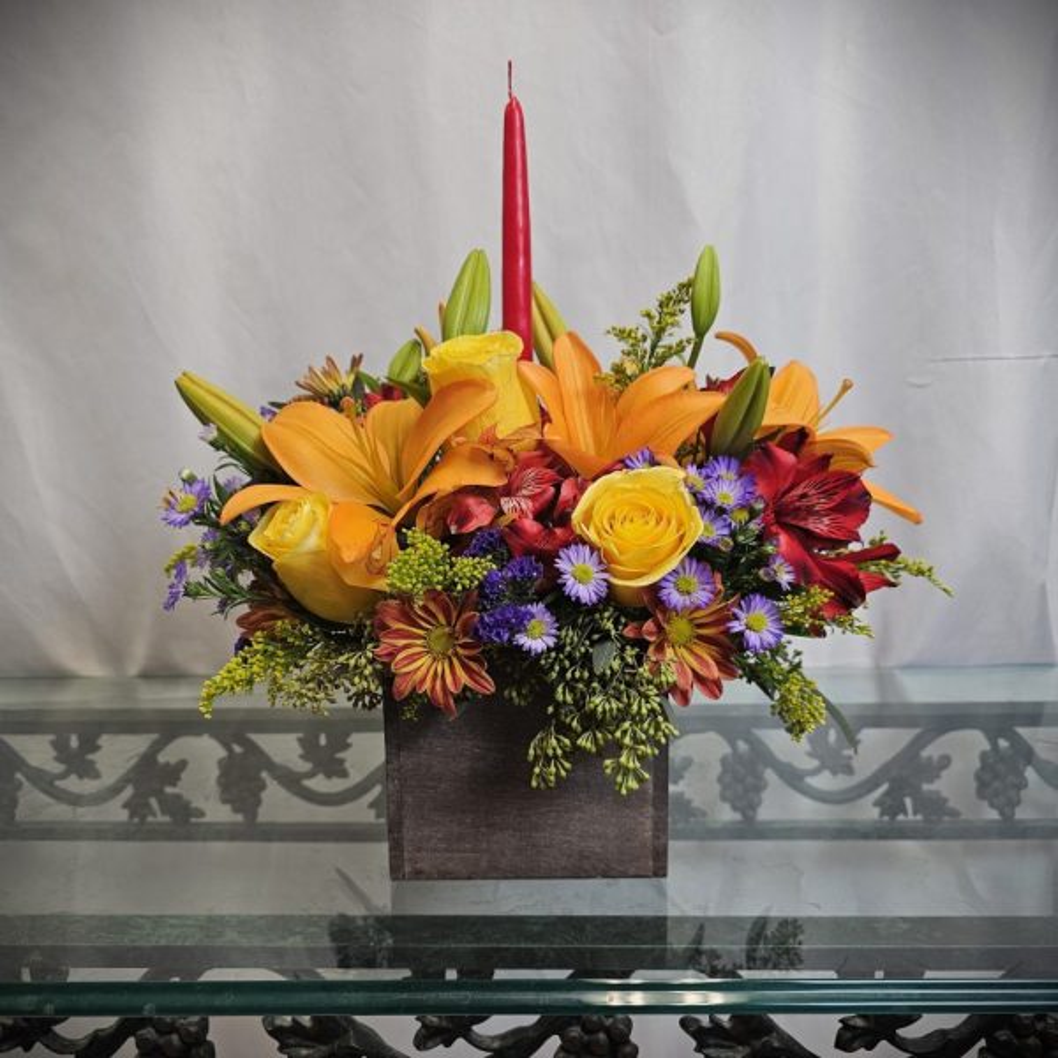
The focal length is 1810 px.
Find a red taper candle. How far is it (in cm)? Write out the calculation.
Pixel: (517, 224)
Edges: (510, 66), (524, 358)
Size in the image = √((524 − 510)² + (358 − 66)²) = 292 px
True size ≈ 14.1 cm
Depth = focal length × true size / size in the image = 1810 × 14.1 / 292 = 87.4 cm
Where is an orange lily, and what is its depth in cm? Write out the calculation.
Pixel: (372, 473)
Edges: (224, 522), (492, 399)
Size in the image = √((492 − 224)² + (522 − 399)²) = 295 px
True size ≈ 13.7 cm
Depth = focal length × true size / size in the image = 1810 × 13.7 / 295 = 84.1 cm
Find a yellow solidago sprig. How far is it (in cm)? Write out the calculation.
Pixel: (302, 669)
Edges: (203, 685), (379, 663)
Size in the image = √((379 − 203)² + (685 − 663)²) = 177 px
True size ≈ 8.4 cm
Depth = focal length × true size / size in the image = 1810 × 8.4 / 177 = 85.9 cm
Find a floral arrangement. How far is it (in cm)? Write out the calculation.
Pixel: (538, 528)
Edges: (168, 522), (919, 517)
Size in the image = √((919 − 168)² + (522 − 517)²) = 751 px
True size ≈ 34.4 cm
Depth = focal length × true size / size in the image = 1810 × 34.4 / 751 = 82.9 cm
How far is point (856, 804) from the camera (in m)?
1.088
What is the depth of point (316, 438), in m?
0.842
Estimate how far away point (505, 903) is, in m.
0.903
